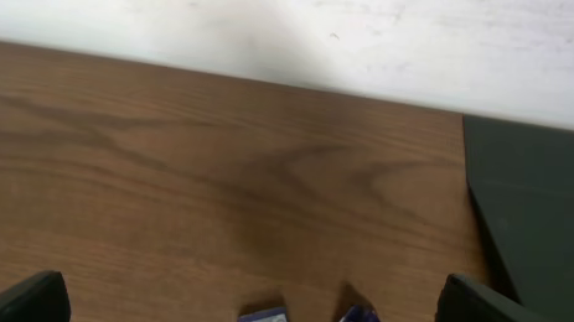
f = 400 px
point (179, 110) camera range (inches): 16.7
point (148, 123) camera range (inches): 16.2
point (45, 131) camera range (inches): 15.6
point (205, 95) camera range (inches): 17.1
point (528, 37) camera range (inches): 15.8
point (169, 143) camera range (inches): 15.9
